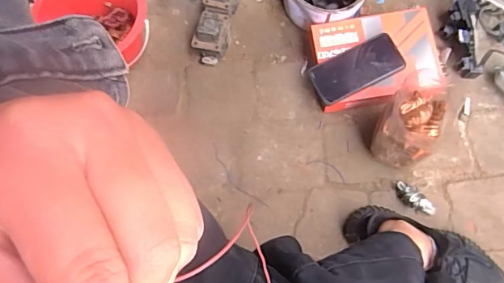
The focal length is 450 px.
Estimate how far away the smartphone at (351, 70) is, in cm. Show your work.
Edges: (314, 90), (398, 49)
Actual size across the view ~ 16.2 cm
Apparent size = sqrt((398 - 314)**2 + (90 - 49)**2) = 93 px
Distance from the camera = focal length * actual size / apparent size = 450 * 16.2 / 93 = 78.4 cm
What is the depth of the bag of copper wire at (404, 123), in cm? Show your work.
Edges: (403, 91), (403, 167)
Actual size across the view ~ 12.5 cm
Apparent size = 167 - 91 = 76 px
Distance from the camera = focal length * actual size / apparent size = 450 * 12.5 / 76 = 74.0 cm
